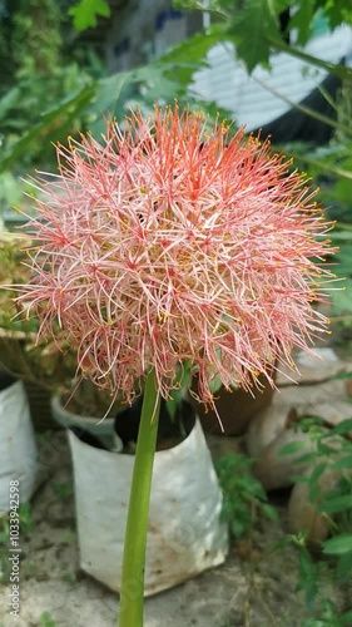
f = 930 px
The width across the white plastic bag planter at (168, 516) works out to 0.21m.
